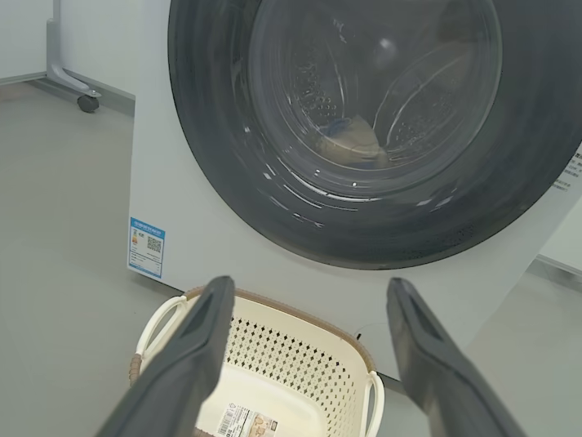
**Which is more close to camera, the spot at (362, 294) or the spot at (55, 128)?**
the spot at (362, 294)

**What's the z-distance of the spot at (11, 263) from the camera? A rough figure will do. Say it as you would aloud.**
seventy-one centimetres

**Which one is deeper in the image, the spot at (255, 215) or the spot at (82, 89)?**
the spot at (82, 89)

